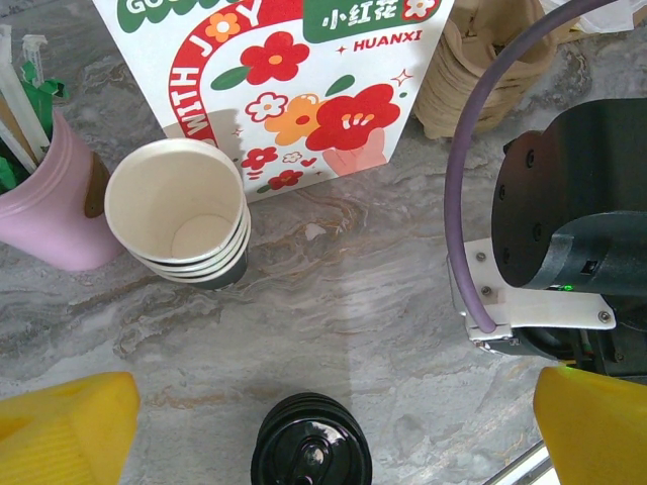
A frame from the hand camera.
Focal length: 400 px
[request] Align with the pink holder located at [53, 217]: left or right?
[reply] left
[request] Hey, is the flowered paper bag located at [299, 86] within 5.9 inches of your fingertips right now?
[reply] no
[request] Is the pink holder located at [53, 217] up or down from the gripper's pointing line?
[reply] down
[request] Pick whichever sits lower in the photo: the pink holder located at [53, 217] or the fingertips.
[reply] the fingertips
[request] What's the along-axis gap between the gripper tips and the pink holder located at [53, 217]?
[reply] 204 millimeters
